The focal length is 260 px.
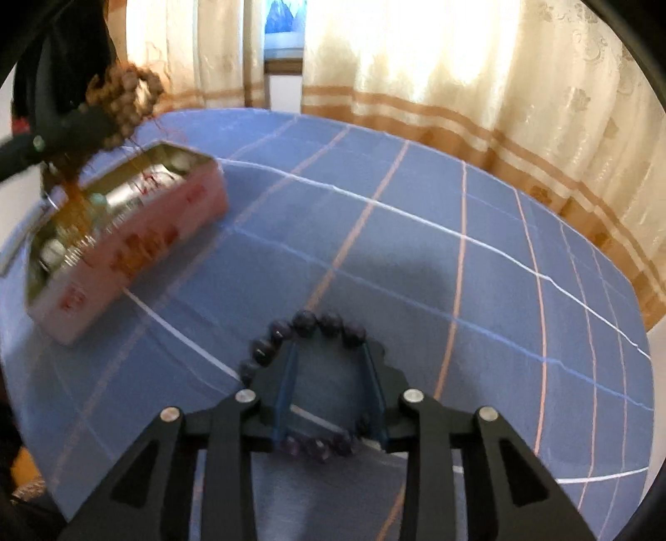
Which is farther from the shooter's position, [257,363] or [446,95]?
[446,95]

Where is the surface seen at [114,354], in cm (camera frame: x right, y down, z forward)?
(-12.8, 4.3, 11.0)

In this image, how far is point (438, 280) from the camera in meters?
0.164

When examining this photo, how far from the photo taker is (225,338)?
12.7cm

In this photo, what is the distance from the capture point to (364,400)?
11.3cm

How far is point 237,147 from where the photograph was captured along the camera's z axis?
273 mm

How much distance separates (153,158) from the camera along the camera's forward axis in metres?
0.225

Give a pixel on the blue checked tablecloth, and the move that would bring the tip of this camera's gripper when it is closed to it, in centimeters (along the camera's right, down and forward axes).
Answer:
(416, 271), offset (6.1, -4.5, 3.9)

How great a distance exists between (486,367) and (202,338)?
0.164 metres

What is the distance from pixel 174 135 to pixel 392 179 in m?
0.355

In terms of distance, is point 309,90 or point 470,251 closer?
point 470,251

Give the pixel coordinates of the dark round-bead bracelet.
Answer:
(311, 322)

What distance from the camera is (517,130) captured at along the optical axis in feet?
1.394

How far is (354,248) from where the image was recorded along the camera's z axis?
177 mm

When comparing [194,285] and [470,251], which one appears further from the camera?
[470,251]

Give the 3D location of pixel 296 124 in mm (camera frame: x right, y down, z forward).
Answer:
(-43, -240, 328)

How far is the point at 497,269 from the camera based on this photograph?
0.575ft

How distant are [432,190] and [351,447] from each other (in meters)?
0.243

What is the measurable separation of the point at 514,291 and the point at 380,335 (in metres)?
0.125
